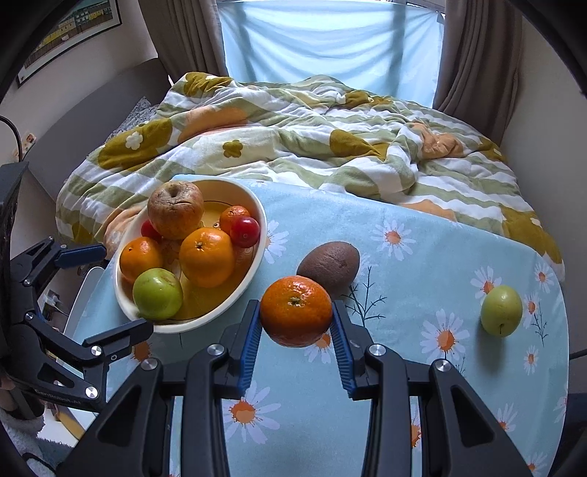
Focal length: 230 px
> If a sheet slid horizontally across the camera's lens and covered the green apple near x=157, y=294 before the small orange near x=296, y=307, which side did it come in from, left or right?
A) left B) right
A
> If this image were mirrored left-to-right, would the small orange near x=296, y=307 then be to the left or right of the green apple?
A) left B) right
A
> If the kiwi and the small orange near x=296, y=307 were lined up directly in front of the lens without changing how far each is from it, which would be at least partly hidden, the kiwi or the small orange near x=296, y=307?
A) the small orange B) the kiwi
B
